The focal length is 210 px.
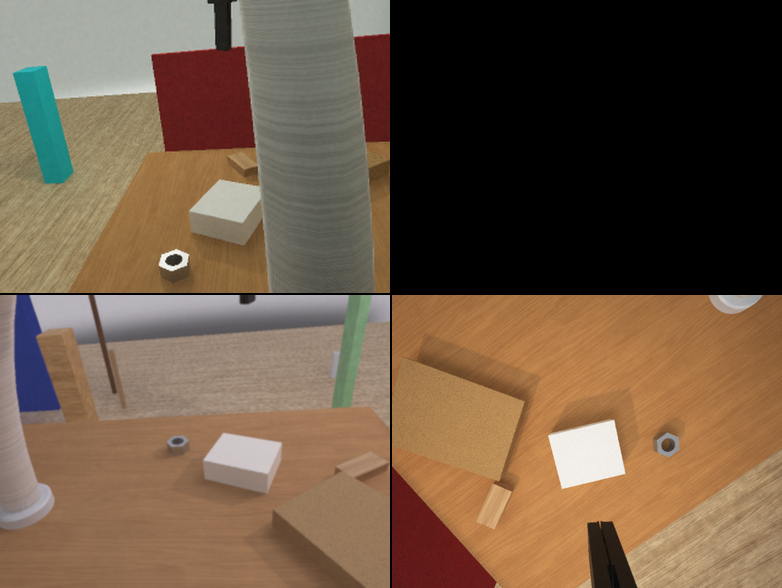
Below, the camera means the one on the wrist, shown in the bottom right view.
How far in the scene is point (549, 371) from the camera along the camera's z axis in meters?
0.362

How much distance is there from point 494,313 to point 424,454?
0.259 meters

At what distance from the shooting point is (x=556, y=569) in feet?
1.349

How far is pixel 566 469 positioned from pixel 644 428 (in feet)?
0.524

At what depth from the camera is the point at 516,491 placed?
0.386m

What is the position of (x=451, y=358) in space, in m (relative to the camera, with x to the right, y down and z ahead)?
(-0.228, -0.139, 0.349)

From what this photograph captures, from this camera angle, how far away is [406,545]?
50.7cm

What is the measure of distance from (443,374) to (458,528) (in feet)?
0.910

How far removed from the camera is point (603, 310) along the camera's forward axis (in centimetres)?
35.6

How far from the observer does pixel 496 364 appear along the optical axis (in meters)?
0.355

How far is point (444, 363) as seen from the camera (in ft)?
1.146

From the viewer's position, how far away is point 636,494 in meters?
0.402

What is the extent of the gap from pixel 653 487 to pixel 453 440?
36.1 centimetres

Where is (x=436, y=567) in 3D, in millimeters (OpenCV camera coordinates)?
(-400, 331, 539)

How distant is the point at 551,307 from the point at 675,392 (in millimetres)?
255

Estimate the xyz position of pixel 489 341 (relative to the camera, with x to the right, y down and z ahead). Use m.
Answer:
(-0.164, -0.167, 0.350)

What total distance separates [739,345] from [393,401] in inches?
22.99

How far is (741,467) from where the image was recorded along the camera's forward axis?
1.339 ft
